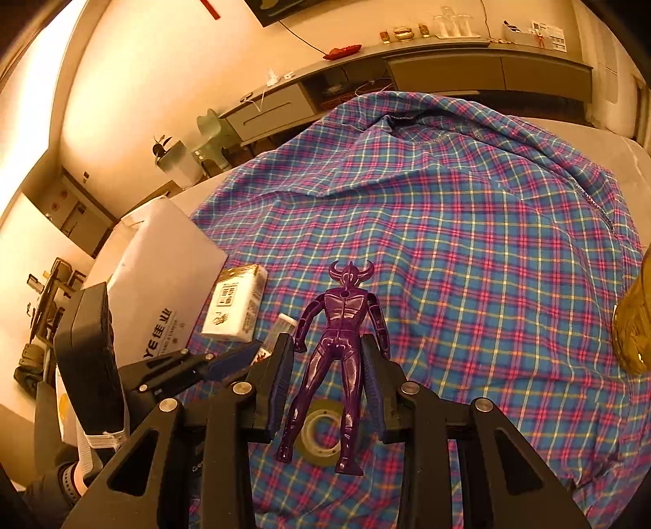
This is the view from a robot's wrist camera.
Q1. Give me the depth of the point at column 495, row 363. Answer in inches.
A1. 4.9 inches

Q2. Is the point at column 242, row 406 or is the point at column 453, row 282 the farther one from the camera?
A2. The point at column 453, row 282

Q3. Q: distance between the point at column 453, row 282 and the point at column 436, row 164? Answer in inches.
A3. 4.8 inches

